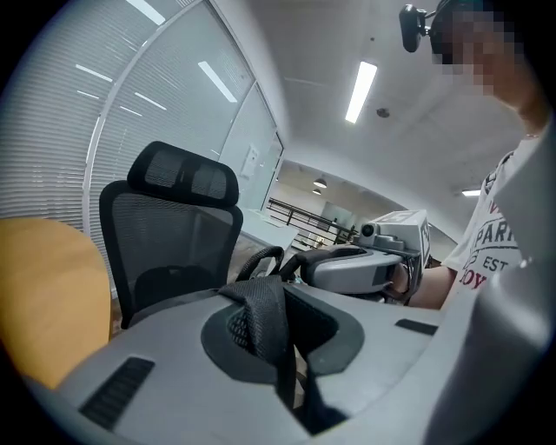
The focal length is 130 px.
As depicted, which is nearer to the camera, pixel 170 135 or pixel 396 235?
pixel 396 235

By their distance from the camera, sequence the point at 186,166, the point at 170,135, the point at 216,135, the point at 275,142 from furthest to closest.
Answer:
the point at 275,142
the point at 216,135
the point at 170,135
the point at 186,166

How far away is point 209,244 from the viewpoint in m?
0.488

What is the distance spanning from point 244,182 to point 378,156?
3.002 meters

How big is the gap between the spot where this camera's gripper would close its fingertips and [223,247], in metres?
0.484

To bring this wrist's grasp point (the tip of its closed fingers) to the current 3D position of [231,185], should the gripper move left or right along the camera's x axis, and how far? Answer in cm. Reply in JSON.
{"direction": "left", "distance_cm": 17.6}

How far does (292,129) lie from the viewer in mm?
2758

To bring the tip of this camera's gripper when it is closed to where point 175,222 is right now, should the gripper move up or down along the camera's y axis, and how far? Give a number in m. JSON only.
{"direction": "up", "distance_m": 0.047}

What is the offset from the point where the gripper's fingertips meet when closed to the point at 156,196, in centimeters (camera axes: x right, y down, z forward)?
(-39.0, -13.0, 21.1)

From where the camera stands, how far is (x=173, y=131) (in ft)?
2.213

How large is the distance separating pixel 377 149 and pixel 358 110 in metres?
1.460

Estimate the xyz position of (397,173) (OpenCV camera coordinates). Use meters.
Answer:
(2.789, -1.124, 2.351)

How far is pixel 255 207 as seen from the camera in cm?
282.6

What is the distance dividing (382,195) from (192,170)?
3477mm

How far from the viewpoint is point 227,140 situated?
121.9 cm

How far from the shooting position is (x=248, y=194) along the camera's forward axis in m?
2.231

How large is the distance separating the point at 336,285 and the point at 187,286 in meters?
0.555

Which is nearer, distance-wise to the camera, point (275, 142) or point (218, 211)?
point (218, 211)

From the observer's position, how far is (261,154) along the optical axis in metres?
2.123

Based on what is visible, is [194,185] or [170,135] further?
[170,135]

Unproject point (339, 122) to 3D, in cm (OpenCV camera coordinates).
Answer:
(134.3, -217.7, 235.1)

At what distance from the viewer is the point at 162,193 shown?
322 millimetres

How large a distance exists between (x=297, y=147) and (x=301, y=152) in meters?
0.175

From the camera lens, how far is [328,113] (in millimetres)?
2177

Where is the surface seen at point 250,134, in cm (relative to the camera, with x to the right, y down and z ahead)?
(-37.5, -117.0, 155.6)

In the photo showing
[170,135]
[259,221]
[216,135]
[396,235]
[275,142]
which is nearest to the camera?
[396,235]

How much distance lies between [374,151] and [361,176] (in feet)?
2.321
